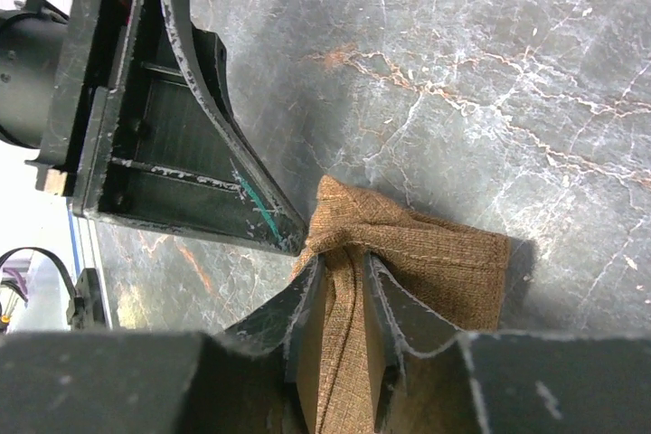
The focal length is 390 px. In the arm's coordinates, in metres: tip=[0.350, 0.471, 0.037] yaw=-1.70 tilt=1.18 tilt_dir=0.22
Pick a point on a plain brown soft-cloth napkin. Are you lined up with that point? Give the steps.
Plain brown soft-cloth napkin: at (447, 258)
Where the gripper would land if lowered vertically: (383, 264)
Gap right in the picture ≈ 0.036 m
Gap up in the picture ≈ 0.002 m
Picture right, in the arm's axes = (cos(yaw), sin(yaw)) = (cos(-1.70), sin(-1.70)) = (-0.129, -0.992)
Picture up, in the arm's axes = (-sin(yaw), cos(yaw)) = (0.992, -0.129)
Move = gap right × picture right + gap up × picture up = 0.036 × (-0.129, -0.992) + 0.002 × (0.992, -0.129) = (-0.003, -0.036) m
Goal = tip + move = (0.350, 0.471) + (-0.003, -0.036) = (0.347, 0.435) m
Distance to move = √((-0.003)² + (-0.036)²) = 0.036 m
Lined up (within 0.02 m)? 0.036 ≥ 0.02, so no
